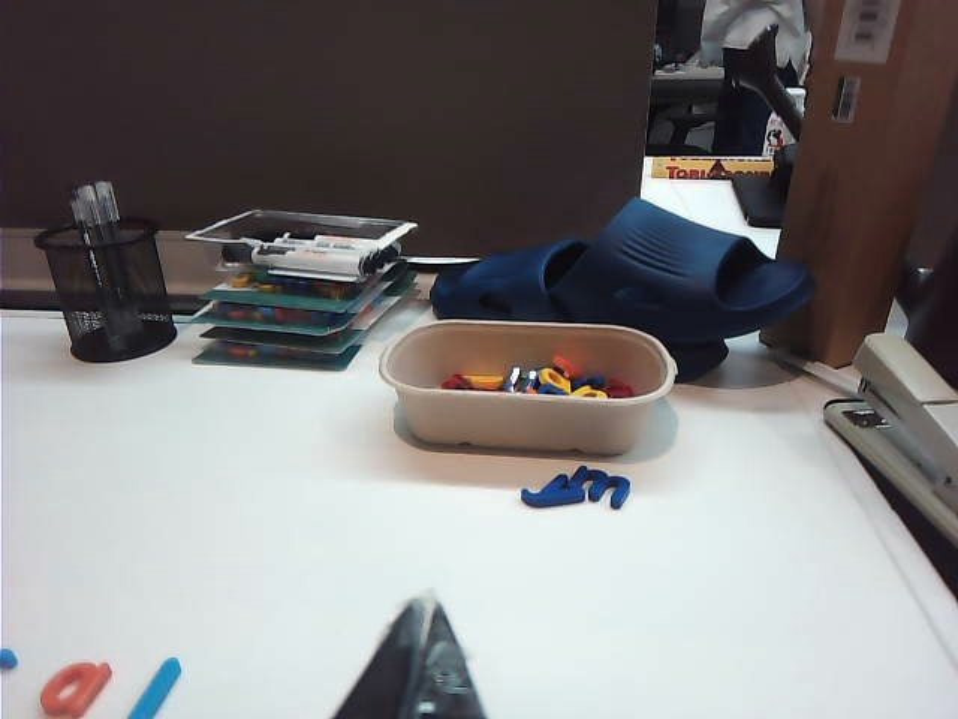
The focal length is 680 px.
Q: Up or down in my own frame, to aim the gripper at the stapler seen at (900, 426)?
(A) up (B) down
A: (B)
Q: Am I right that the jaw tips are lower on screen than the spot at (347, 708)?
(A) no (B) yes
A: (A)
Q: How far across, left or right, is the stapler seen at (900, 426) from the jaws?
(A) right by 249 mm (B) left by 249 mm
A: (A)
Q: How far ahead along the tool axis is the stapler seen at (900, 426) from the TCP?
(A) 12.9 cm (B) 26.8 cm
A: (B)
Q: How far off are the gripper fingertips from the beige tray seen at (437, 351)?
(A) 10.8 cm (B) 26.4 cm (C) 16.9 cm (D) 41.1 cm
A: (D)
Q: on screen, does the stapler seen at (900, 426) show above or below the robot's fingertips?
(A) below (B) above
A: (B)
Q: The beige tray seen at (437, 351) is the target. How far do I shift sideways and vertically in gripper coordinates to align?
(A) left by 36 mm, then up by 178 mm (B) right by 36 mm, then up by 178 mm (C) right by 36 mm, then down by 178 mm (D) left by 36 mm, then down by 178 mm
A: (D)
